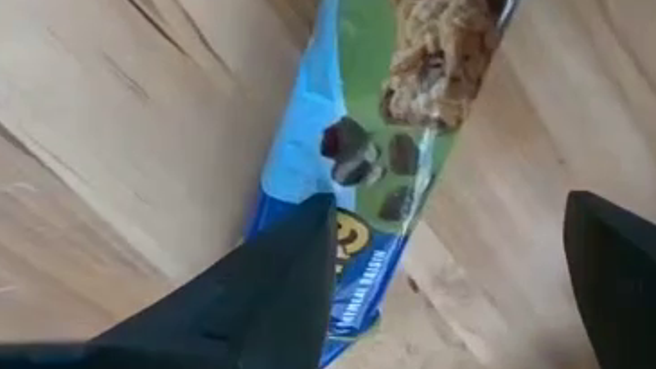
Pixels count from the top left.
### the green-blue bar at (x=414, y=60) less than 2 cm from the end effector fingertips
No

